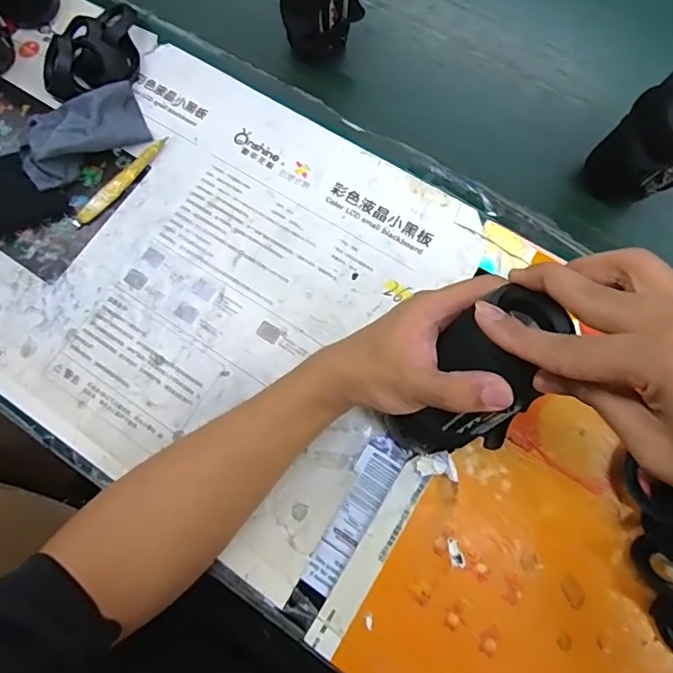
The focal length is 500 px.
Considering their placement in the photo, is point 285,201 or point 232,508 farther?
point 285,201

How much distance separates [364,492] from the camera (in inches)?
16.66

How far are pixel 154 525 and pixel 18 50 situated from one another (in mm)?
509

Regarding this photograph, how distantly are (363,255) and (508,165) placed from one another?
22.3 cm

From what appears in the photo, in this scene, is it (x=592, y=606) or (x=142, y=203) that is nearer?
(x=592, y=606)

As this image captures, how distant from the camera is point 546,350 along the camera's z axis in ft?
0.834

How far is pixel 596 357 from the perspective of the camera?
0.234 m

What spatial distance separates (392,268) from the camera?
17.87 inches

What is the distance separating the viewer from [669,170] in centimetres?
40.2

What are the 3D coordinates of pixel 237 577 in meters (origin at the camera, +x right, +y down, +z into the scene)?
(-0.077, 0.181, 0.419)

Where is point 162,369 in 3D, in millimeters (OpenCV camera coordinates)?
(-152, 24, 444)

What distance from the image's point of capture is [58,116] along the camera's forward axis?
46.8cm

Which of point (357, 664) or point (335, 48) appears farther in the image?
point (335, 48)

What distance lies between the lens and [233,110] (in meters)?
0.484

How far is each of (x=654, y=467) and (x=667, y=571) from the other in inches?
9.31

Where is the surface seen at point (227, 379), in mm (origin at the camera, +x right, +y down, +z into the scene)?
(-94, 33, 439)

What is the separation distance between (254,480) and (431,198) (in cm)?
28.9

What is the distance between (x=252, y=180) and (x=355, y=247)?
0.400ft

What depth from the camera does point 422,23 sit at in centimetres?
49.8

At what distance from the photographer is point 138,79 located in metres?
0.489

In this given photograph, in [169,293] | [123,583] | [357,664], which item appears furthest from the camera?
[169,293]

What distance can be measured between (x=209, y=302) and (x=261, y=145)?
0.166 m

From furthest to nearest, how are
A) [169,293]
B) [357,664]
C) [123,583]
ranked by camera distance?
[169,293]
[357,664]
[123,583]
